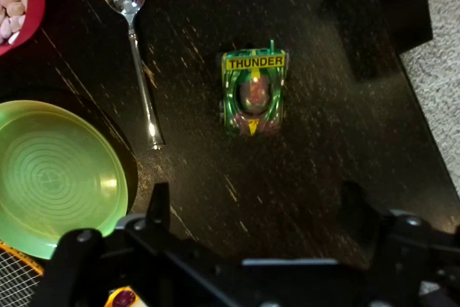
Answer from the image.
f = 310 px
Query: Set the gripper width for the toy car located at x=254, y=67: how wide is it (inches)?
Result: About 1.9 inches, judging by the image.
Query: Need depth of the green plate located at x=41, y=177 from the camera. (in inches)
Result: 14.1 inches or so.
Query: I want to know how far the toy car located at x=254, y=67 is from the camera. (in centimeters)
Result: Depth: 25.3 centimeters.
